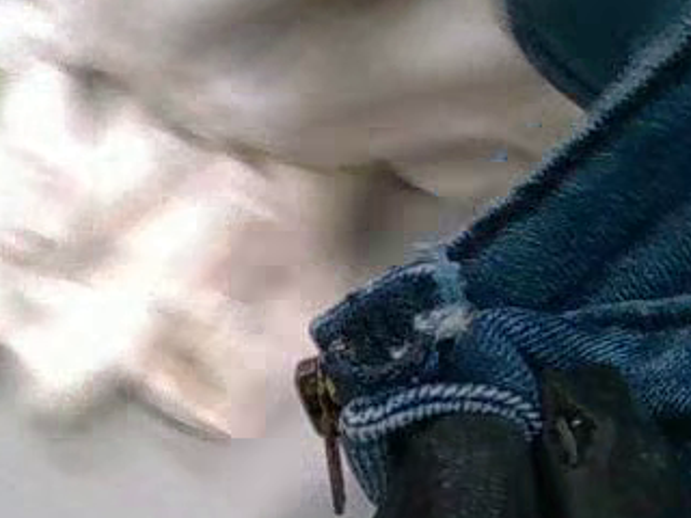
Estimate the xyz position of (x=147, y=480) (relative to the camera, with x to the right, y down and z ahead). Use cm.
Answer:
(-4.2, 4.8, 19.2)

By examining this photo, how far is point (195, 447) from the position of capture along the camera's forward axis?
0.193 m

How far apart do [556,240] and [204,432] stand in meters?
0.115

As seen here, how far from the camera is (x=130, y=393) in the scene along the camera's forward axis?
8.19 inches

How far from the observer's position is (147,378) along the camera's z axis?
0.680 ft

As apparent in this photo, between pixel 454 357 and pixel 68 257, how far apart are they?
0.166 metres

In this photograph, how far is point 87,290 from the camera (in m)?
0.228

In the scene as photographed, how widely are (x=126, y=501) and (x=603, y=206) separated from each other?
5.20 inches

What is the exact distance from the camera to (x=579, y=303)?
0.104 m

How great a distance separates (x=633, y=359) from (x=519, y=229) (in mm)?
20

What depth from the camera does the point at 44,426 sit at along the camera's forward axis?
209mm

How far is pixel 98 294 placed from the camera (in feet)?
0.739

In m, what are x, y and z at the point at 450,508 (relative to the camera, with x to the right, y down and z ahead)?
(0.008, 0.020, 0.068)

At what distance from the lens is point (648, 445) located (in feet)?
0.227

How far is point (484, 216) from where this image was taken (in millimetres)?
105

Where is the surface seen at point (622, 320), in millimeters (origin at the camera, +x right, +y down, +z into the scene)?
(32, 7, 99)

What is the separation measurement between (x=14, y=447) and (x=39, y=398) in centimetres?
1.3

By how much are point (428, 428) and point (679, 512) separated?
27 mm
